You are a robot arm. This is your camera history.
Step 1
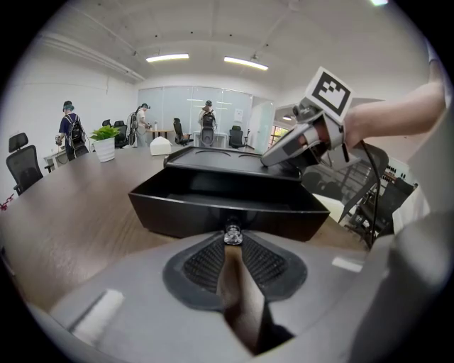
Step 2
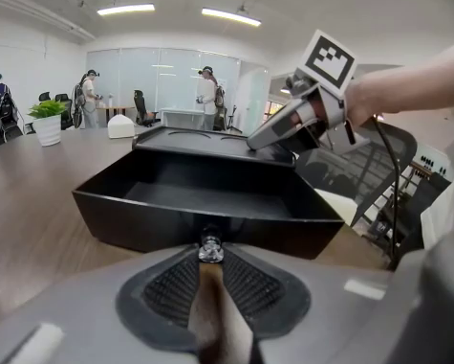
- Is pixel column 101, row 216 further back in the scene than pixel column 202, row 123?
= no
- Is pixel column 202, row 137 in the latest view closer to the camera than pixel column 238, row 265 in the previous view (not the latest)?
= no
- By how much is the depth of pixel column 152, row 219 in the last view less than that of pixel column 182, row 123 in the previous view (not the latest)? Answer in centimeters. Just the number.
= 332.2
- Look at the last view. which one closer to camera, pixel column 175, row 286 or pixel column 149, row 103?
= pixel column 175, row 286
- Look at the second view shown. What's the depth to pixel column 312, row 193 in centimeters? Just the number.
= 16.8
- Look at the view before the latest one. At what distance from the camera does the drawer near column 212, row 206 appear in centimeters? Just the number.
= 11.0
